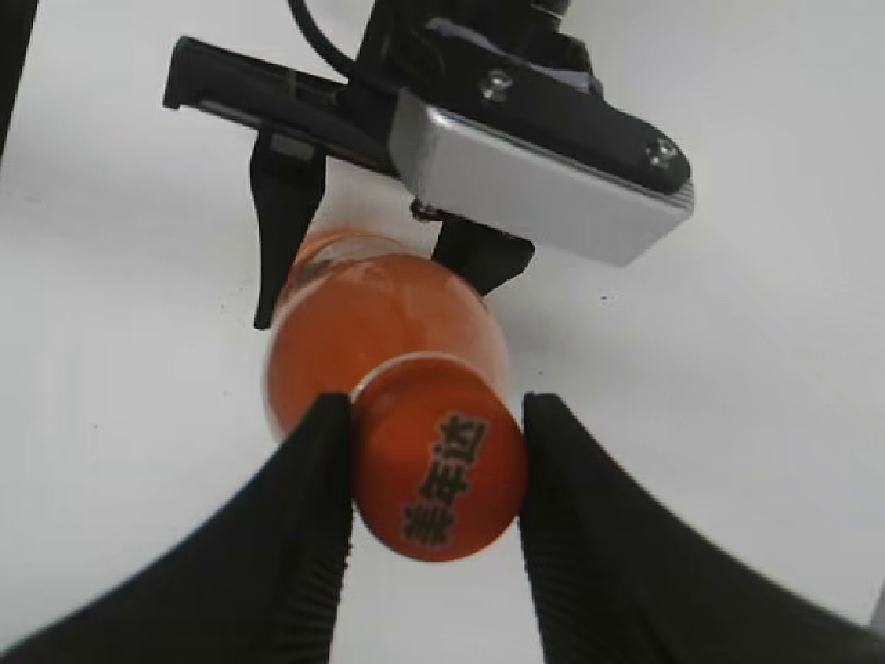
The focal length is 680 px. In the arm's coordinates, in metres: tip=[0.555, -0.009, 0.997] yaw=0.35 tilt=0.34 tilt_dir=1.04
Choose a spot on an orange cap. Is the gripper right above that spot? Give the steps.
Orange cap: at (440, 464)
Spot straight below the gripper: (439, 450)
Offset right in the picture: about -0.005 m
Offset up in the picture: about 0.005 m, ignoring height (the point only appears below the landing spot because of the viewpoint)
Picture right, in the arm's axes = (cos(yaw), sin(yaw)) = (cos(0.35), sin(0.35)) = (0.939, 0.343)
Picture up, in the arm's axes = (-sin(yaw), cos(yaw)) = (-0.343, 0.939)
Move = offset right * picture right + offset up * picture up = -0.005 * (0.939, 0.343) + 0.005 * (-0.343, 0.939) = (-0.006, 0.003) m
Goal = tip + move = (0.555, -0.009) + (-0.006, 0.003) = (0.549, -0.006) m
Distance to move = sqrt((-0.006)^2 + 0.003^2) = 0.007 m
Lined up (within 0.02 m)? 0.007 < 0.02, so yes
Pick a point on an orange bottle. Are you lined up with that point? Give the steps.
Orange bottle: at (376, 324)
Spot straight below the gripper: (439, 450)
Offset right in the picture: about -0.006 m
Offset up in the picture: about 0.017 m
Picture right, in the arm's axes = (cos(yaw), sin(yaw)) = (cos(0.35), sin(0.35)) = (0.939, 0.343)
Picture up, in the arm's axes = (-sin(yaw), cos(yaw)) = (-0.343, 0.939)
Move = offset right * picture right + offset up * picture up = -0.006 * (0.939, 0.343) + 0.017 * (-0.343, 0.939) = (-0.011, 0.014) m
Goal = tip + move = (0.555, -0.009) + (-0.011, 0.014) = (0.544, 0.005) m
Distance to move = sqrt((-0.011)^2 + 0.014^2) = 0.018 m
Lined up (within 0.02 m)? 0.018 < 0.02, so yes
